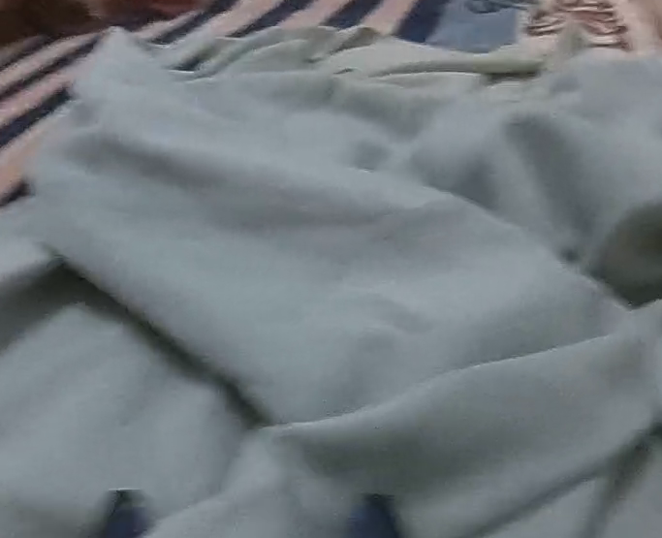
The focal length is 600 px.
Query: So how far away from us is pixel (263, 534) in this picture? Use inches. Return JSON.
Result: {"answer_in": 3.9}
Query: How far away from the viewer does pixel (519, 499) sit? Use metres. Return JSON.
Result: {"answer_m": 0.114}
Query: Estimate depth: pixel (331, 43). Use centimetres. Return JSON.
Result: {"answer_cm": 39.4}
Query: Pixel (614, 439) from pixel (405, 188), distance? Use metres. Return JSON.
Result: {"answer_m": 0.091}
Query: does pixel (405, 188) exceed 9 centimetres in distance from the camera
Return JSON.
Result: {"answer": true}
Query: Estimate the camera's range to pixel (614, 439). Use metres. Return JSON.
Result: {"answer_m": 0.123}
